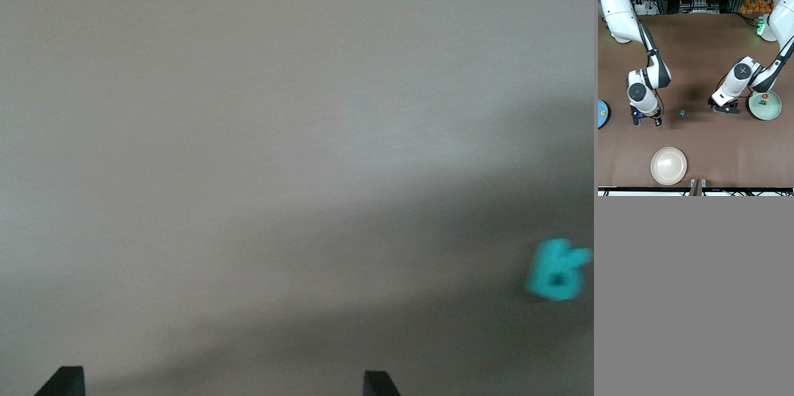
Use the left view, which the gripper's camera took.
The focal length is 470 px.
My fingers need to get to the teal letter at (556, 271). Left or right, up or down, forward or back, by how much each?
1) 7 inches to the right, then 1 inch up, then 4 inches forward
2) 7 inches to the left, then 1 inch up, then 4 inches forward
1

